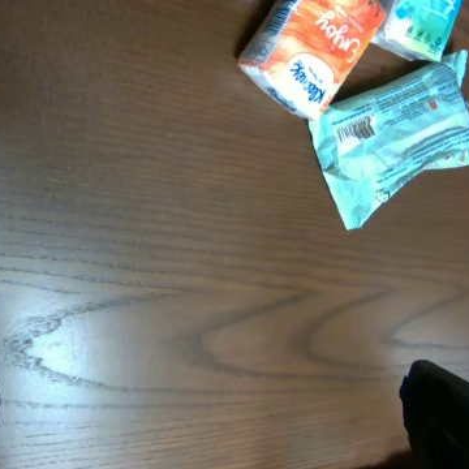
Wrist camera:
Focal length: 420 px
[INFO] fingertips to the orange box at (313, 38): 61mm to the right, 68mm up, 170mm forward
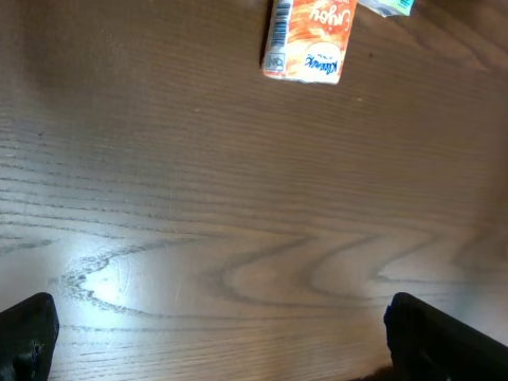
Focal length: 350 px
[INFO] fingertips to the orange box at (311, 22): 59mm to the right, 73mm up, 171mm forward
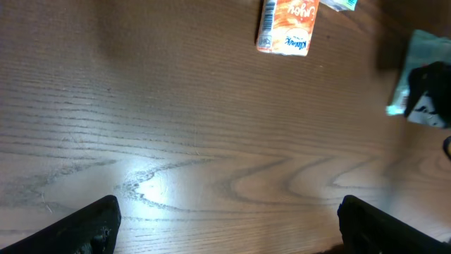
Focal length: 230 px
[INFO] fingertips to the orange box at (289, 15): 61mm to the right, 73mm up, 175mm forward
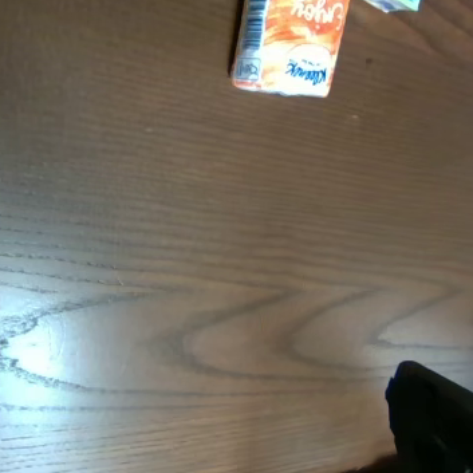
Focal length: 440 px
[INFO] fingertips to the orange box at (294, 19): 61mm to the right, 73mm up, 175mm forward
